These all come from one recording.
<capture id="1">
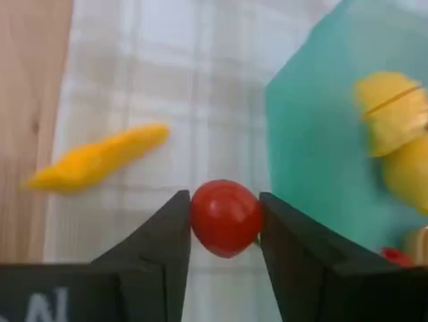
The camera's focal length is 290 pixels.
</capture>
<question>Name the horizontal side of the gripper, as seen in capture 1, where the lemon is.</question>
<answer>Right.</answer>
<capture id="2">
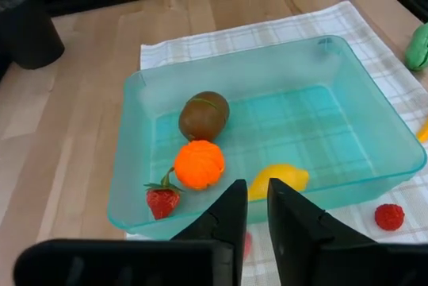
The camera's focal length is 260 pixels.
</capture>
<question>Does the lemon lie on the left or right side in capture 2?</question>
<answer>Right.</answer>
